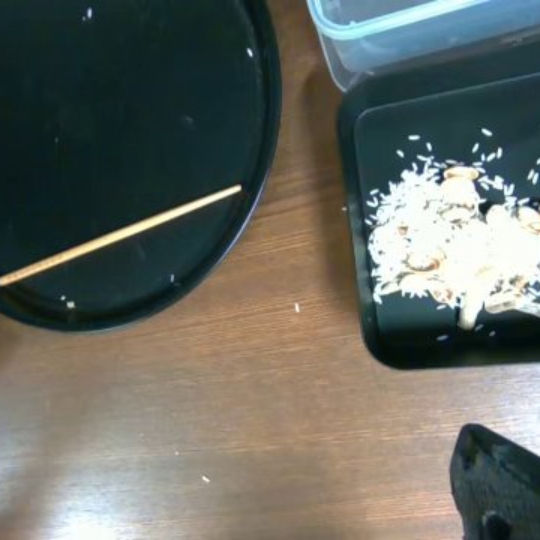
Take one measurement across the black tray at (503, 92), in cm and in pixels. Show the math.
Physical size ≈ 19.8 cm
Edges: (518, 49), (536, 360)
Size in pixels = √((536 - 518)² + (360 - 49)²) = 312 px
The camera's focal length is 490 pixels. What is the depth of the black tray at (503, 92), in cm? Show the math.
Distance = focal length · physical size / size in pixels = 490 · 19.8 / 312 = 31.1 cm
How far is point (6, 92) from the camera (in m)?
0.433
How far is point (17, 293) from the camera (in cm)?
44.4
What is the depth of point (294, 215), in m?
0.364
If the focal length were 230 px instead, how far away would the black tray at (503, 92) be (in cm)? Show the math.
Distance = focal length · physical size / size in pixels = 230 · 19.8 / 312 = 14.6 cm
